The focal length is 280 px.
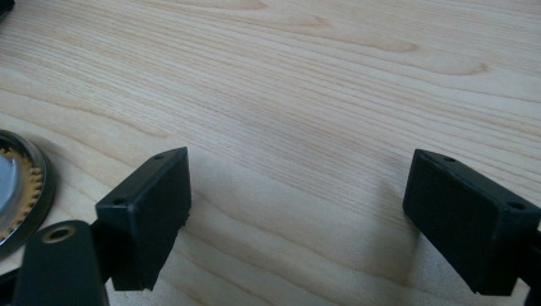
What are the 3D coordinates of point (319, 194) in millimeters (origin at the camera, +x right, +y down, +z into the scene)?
(18, 16, 103)

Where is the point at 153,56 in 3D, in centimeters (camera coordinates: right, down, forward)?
(-5.8, -4.8, 13.7)

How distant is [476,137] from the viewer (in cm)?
11.4

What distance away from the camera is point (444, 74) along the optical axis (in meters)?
0.130

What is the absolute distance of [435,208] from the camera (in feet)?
0.244

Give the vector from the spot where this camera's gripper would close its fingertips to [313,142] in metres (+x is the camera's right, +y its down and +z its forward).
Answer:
(0.009, -0.011, 0.001)

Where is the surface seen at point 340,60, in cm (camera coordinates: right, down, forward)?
(3.4, -4.5, 13.5)

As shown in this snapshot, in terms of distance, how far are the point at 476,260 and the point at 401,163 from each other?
5.2 centimetres

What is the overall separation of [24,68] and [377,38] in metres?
0.175

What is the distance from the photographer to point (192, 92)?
0.414ft

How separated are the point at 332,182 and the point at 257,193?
1.13 inches

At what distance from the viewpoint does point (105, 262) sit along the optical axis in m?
0.061

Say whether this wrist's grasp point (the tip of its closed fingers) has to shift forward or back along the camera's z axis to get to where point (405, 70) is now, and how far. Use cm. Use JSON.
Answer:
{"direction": "forward", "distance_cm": 1.9}

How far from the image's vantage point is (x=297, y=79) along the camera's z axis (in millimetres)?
129

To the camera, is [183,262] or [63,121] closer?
[183,262]

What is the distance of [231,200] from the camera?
0.102 m

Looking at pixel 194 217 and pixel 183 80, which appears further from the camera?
pixel 183 80

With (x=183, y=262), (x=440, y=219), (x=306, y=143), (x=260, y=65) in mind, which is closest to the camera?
(x=440, y=219)

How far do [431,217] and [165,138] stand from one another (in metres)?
0.099

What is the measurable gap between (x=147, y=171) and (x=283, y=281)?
0.179 feet

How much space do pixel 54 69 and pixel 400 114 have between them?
0.163 m

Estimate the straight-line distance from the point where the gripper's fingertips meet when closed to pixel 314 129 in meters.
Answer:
0.019

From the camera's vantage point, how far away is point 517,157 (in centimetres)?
11.0

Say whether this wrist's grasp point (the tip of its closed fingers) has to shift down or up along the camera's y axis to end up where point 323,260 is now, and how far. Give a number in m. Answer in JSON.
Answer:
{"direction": "down", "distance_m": 0.030}

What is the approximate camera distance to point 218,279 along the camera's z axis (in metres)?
0.090

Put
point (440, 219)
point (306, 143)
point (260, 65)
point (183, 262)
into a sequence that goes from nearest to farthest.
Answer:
point (440, 219)
point (183, 262)
point (306, 143)
point (260, 65)

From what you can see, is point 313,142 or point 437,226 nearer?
point 437,226
